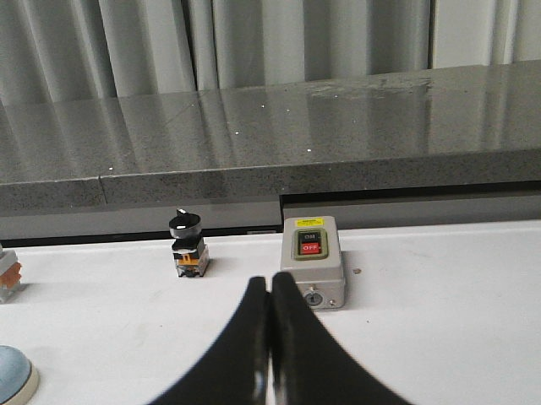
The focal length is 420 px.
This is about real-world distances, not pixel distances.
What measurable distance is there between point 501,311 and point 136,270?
0.380m

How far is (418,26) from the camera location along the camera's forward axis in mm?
996

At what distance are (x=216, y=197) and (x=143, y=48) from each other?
73.9 cm

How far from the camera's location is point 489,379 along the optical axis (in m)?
0.308

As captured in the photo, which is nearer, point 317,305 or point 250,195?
point 317,305

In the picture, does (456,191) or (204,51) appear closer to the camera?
(456,191)

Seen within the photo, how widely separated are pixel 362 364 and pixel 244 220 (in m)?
0.259

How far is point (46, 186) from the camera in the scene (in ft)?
1.739

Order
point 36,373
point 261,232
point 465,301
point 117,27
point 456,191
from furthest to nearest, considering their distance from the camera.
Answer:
point 117,27 → point 261,232 → point 456,191 → point 465,301 → point 36,373

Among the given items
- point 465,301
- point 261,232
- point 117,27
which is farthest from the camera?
point 117,27

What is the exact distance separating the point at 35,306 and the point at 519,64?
3.440ft

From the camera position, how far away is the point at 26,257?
548 millimetres

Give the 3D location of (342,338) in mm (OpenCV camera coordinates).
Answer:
(64, 126, 359)

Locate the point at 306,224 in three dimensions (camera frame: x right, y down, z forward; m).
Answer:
(0.041, 0.035, 0.446)

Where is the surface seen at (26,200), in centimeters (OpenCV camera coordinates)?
(-31.0, 1.0, 54.0)

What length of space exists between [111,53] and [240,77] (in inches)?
13.16

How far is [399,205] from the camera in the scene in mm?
514

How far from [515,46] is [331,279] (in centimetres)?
89.4

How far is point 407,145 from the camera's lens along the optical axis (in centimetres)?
51.3

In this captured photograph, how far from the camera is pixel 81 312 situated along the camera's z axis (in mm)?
429

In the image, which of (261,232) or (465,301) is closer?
(465,301)

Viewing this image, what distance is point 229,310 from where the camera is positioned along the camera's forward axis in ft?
1.347

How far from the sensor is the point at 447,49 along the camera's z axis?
1.009 metres
